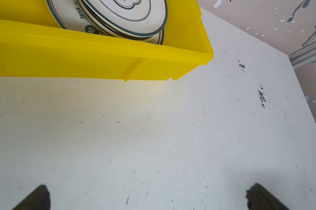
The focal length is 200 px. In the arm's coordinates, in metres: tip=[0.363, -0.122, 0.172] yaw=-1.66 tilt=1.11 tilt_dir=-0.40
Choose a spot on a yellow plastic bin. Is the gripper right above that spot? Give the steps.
Yellow plastic bin: pixel (36, 52)
Spot straight below the gripper: (63, 205)
Gap right in the image ~ -0.064 m
Gap up in the image ~ 0.114 m
Image right, in the arm's axes = (cos(yaw), sin(yaw)) = (cos(-1.66), sin(-1.66)) = (-0.089, -0.996)
Image up, in the arm's axes = (-sin(yaw), cos(yaw)) = (0.996, -0.089)
Move = gap right * image right + gap up * image up = -0.064 * (-0.089, -0.996) + 0.114 * (0.996, -0.089) = (0.119, 0.054) m
New position = tip + move = (0.363, -0.122) + (0.119, 0.054) = (0.482, -0.068) m
Length of the move = sqrt(0.119**2 + 0.054**2) = 0.131 m
Lined up (within 0.02 m)? 0.131 >= 0.02, so no
